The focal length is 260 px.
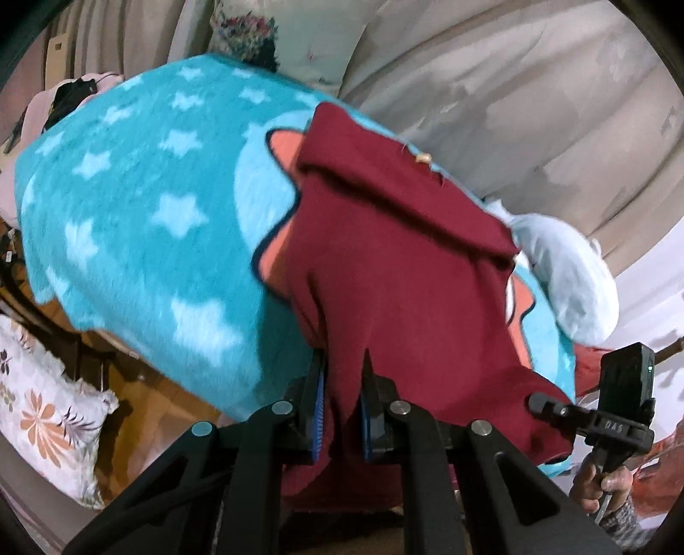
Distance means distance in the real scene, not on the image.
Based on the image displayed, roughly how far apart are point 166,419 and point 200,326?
761 millimetres

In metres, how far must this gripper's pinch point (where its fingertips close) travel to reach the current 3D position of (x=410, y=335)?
0.097

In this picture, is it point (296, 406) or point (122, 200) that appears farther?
point (122, 200)

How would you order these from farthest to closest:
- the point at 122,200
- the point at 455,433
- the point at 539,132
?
the point at 539,132, the point at 122,200, the point at 455,433

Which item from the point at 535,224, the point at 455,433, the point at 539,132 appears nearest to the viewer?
the point at 455,433

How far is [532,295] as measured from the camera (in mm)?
440

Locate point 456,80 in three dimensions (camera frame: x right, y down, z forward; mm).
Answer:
(225, -403, 356)

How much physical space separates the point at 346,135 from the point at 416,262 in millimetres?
176

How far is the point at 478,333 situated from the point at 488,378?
0.057 meters

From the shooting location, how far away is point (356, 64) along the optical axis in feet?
1.294

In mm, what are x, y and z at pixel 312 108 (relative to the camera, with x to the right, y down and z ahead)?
(-49, -307, 375)

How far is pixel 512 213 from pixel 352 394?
26.75 inches

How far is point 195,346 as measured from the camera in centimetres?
17.1

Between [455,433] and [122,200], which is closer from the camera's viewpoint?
[455,433]

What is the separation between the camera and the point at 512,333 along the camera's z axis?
35.3 centimetres

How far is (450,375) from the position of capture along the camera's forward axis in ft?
0.711

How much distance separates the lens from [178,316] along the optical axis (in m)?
0.168

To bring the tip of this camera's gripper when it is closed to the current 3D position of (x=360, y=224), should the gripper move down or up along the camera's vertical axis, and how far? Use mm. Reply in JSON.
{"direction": "up", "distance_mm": 94}

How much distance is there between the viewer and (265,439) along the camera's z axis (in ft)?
0.201

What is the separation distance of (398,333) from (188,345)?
16.3 centimetres

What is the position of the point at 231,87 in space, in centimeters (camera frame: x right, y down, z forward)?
(-18.0, -33.0, 31.3)

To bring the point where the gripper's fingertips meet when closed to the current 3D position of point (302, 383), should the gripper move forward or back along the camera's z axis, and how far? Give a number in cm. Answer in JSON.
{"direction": "back", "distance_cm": 4.0}

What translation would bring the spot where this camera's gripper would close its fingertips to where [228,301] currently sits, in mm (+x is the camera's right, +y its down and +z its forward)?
(-86, -24, 59)

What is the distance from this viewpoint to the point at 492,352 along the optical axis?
0.854 ft

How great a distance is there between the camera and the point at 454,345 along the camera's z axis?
23.6cm

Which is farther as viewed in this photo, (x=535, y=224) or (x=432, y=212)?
(x=535, y=224)

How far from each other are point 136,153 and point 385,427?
1.091 feet
